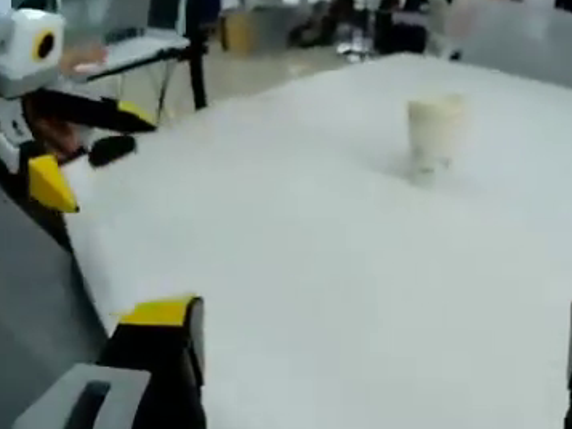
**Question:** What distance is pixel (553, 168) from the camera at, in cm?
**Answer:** Pixel (553, 168) sits about 39.1 cm away.

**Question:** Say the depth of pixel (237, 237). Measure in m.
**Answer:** Somewhere near 0.357 m.

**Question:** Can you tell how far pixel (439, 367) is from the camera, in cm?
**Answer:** 21.1 cm from the camera.

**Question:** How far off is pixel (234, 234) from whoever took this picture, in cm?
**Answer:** I'd say 36.2 cm.

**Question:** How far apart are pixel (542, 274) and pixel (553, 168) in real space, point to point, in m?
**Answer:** Approximately 0.248 m.

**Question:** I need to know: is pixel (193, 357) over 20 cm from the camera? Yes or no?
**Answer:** No

